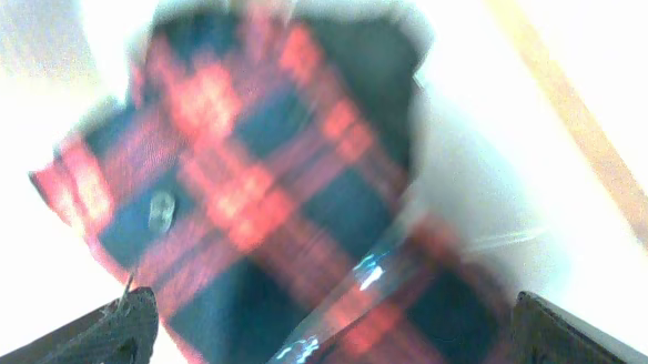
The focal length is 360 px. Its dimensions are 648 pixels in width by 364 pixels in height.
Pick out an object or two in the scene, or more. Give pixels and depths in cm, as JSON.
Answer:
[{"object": "plaid garment", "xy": [282, 200], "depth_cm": 19.7}]

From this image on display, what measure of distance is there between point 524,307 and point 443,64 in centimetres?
35.5

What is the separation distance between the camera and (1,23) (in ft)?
0.905

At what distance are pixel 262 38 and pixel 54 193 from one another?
0.146 metres

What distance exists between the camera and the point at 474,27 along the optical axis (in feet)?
1.372

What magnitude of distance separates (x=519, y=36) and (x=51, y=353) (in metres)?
0.518

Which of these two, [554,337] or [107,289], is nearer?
[554,337]

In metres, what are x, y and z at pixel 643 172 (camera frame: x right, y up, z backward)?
(0.382, 0.011, -0.417)

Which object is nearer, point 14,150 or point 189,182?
point 189,182

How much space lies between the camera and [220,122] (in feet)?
0.654

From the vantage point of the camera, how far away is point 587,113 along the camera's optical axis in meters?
0.445

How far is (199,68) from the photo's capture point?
0.672ft

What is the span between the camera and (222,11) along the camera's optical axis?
21.7 centimetres

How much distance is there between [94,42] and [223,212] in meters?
0.209

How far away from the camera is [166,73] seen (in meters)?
0.203

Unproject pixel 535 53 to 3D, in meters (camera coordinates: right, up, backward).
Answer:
(0.263, 0.159, -0.440)

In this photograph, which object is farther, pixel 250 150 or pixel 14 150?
pixel 14 150

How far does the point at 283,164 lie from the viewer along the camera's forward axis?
20.1 centimetres
